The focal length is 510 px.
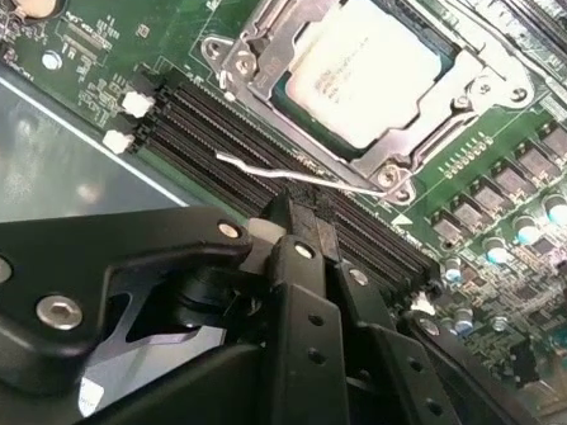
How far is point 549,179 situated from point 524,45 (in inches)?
2.12

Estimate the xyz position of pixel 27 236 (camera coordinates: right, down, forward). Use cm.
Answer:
(-4.1, 0.4, 7.8)

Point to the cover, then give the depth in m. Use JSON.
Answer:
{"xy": [274, 19], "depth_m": 0.174}

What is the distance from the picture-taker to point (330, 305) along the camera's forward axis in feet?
0.324

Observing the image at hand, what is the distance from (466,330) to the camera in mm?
237

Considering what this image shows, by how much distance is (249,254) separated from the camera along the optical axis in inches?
4.57

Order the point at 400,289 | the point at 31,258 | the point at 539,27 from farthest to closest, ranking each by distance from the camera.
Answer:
the point at 400,289 > the point at 539,27 > the point at 31,258

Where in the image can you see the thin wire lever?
(256, 170)

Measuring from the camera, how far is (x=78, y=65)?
20.5cm

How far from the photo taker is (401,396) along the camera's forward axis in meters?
0.082

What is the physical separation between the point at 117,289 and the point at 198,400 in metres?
0.027

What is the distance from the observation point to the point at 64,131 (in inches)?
8.31

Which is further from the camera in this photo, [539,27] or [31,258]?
[539,27]

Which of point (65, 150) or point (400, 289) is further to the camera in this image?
point (400, 289)

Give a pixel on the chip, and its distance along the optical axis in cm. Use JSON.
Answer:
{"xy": [369, 55], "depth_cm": 17.3}

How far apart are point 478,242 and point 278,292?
14.6 centimetres

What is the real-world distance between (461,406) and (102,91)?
0.589 feet

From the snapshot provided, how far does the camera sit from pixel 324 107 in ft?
0.611

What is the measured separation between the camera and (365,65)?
175mm

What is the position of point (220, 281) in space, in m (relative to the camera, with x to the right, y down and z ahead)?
(-0.013, 0.015, 0.106)
